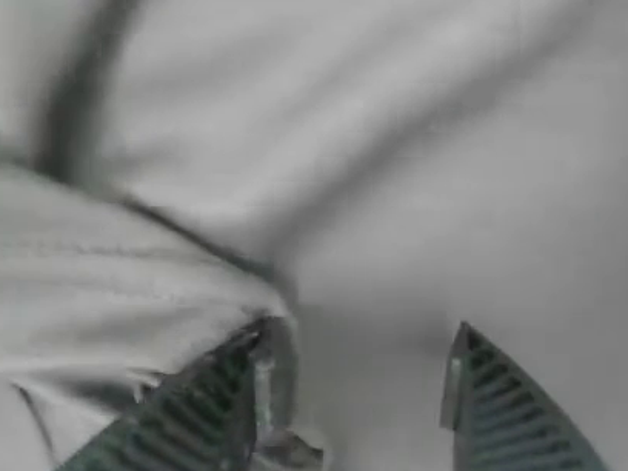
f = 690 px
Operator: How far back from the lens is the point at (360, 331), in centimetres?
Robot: Close to 13.7 centimetres.
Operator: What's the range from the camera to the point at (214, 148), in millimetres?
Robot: Somewhere near 125 millimetres.
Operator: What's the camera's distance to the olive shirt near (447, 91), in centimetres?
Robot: The depth is 11.9 centimetres.
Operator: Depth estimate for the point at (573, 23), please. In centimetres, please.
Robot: 11.3 centimetres, roughly.
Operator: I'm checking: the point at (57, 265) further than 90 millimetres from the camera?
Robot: yes
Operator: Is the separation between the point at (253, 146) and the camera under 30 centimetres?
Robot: yes
